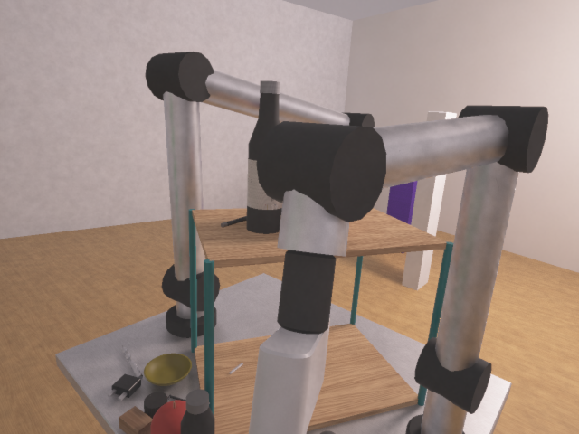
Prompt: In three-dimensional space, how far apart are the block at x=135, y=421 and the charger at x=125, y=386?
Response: 3.7 inches

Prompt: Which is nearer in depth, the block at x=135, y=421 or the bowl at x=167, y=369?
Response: the block

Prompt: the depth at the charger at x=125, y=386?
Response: 25.2 inches

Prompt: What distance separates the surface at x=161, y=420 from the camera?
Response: 20.8 inches

